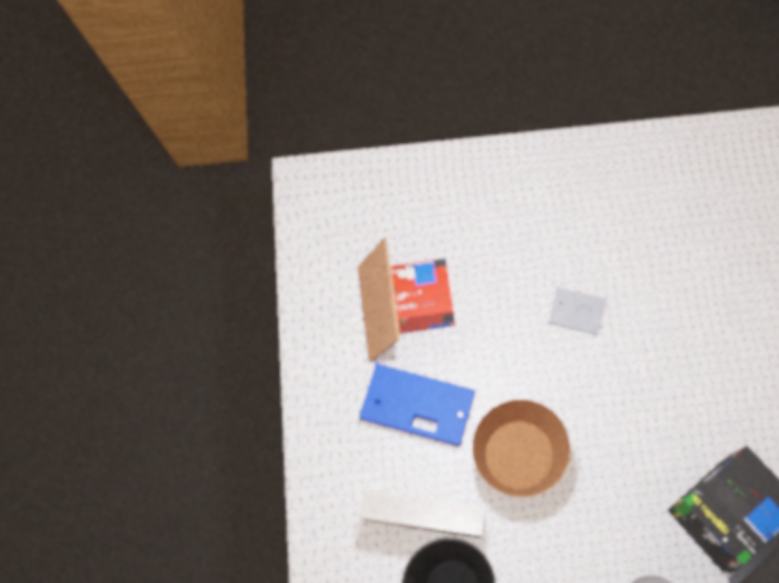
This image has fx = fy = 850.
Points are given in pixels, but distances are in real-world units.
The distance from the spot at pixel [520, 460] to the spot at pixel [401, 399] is 157 millimetres.
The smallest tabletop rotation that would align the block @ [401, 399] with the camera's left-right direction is 17°.
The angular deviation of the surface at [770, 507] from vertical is 90°.
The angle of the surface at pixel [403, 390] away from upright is 90°.
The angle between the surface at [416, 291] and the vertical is 90°.
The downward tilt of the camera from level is 69°.
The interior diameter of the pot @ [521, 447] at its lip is 108 millimetres.
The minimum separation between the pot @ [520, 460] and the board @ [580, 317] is 120 millimetres.
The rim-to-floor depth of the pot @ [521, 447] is 57 millimetres.
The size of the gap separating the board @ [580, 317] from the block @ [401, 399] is 123 millimetres.
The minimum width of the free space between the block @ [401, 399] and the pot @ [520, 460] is 23 millimetres.
